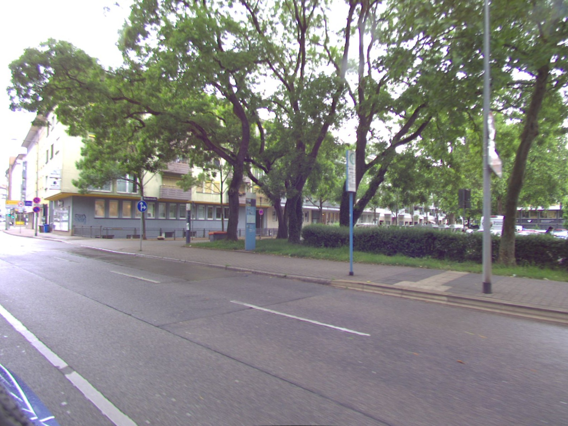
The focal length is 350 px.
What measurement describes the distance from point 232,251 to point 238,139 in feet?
31.8

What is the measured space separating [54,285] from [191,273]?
143 inches

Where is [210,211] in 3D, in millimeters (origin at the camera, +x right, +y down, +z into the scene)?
(-10224, -168, 50007)

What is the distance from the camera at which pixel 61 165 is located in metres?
32.0

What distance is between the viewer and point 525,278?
29.4 ft

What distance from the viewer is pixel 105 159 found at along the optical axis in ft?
81.3

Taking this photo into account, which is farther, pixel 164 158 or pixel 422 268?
pixel 164 158

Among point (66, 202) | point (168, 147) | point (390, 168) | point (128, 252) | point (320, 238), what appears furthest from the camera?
point (66, 202)

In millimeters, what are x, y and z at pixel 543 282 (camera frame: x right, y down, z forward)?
(6287, 1624, 8327)

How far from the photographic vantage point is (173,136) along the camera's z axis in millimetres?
20258

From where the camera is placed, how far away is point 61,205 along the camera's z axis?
3737 centimetres

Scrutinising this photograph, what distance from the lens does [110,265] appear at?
12.9 meters

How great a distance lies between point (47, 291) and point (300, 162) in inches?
536

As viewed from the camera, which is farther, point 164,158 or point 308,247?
point 164,158

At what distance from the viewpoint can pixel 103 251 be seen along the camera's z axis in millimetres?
19533

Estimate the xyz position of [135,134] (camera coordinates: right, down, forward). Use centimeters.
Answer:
(-990, -515, 2418)

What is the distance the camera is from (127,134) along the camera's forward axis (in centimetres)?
2200

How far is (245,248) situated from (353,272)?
8021 mm

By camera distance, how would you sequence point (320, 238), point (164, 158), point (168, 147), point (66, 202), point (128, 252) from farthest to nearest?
1. point (66, 202)
2. point (164, 158)
3. point (168, 147)
4. point (128, 252)
5. point (320, 238)

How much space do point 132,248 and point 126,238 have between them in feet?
31.5

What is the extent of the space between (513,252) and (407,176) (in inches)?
378

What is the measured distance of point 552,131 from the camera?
16.1m

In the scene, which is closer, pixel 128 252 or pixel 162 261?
pixel 162 261
